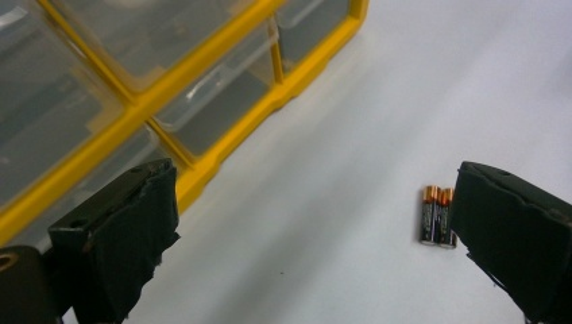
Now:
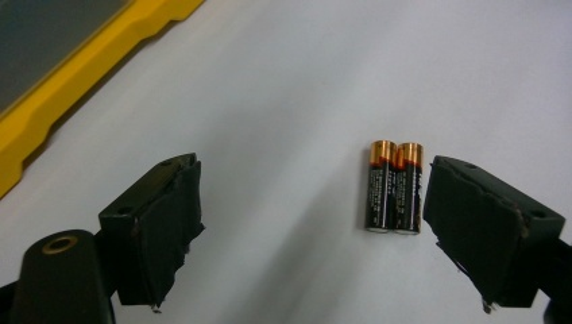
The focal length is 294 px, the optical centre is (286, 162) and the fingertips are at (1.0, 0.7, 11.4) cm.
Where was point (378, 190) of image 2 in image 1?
[429, 217]
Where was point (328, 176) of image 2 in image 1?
[394, 206]
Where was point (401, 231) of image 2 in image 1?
[443, 245]
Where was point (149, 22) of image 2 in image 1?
[280, 100]
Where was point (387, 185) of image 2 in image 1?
[435, 214]
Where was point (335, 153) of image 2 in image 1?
[399, 191]
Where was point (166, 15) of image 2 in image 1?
[290, 95]
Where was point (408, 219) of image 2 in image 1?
[448, 237]
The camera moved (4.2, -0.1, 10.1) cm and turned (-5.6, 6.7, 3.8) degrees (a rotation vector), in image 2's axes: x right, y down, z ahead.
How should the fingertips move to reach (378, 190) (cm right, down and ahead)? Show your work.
Match in image 1: (429, 217)
Lens distortion: small
With the camera's turn undone = (429, 217) rotated by (5.6, -6.7, -3.8) degrees = (389, 178)
Shift in y = 178 - 190 = -12 px
Pixels from centre = 178 - 162 = 16 px
Depth = (focal length × move down - pixels from centre × move ahead) / shift = (294 × (-0.1) - 16 × 10.1) / (-12) = (-29.4 - 161.6) / (-12) = -191 / (-12) = 15.9 cm
Right of the camera = (x - centre x) × depth / focal length = (378 - 286) × 15.9 / 294 = 5.0 cm
Down from the camera = (y - centre y) × depth / focal length = (190 - 162) × 15.9 / 294 = 1.5 cm
From the fingertips = (right, down, depth) - fingertips = (5.0, 1.5, 15.9) - (1.0, 0.7, 11.4) = (4.0, 0.8, 4.5) cm
If I closed now, would that point be between the fingertips? no
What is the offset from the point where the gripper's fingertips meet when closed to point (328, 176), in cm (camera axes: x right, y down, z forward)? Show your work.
Match in image 1: (394, 206)
Lens distortion: small
With the camera's turn undone = (394, 206) rotated by (5.6, -6.7, -3.8) degrees = (357, 170)
Shift in x = 357 - 328 = 29 px
Pixels from centre = 357 - 286 = 71 px
Depth = (focal length × move right - pixels from centre × move ahead) / shift = (294 × 4.2 - 71 × 10.1) / 29 = (1234.8 - 717.1) / 29 = 517.7 / 29 = 17.9 cm
Right of the camera = (x - centre x) × depth / focal length = (328 - 286) × 17.9 / 294 = 2.6 cm
Down from the camera = (y - centre y) × depth / focal length = (176 - 162) × 17.9 / 294 = 0.9 cm
From the fingertips = (right, down, depth) - fingertips = (2.6, 0.9, 17.9) - (1.0, 0.7, 11.4) = (1.6, 0.2, 6.5) cm
If I closed now, would that point be between the fingertips? no
